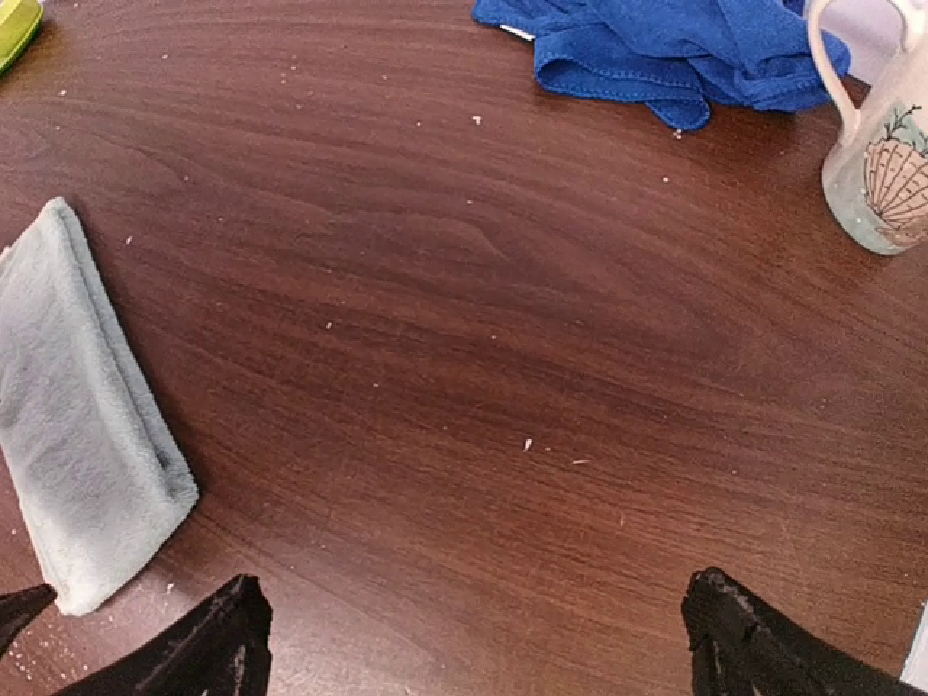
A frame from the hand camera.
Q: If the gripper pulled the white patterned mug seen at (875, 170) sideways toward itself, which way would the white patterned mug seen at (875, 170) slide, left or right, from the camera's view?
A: left
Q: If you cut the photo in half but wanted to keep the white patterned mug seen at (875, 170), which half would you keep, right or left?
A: right
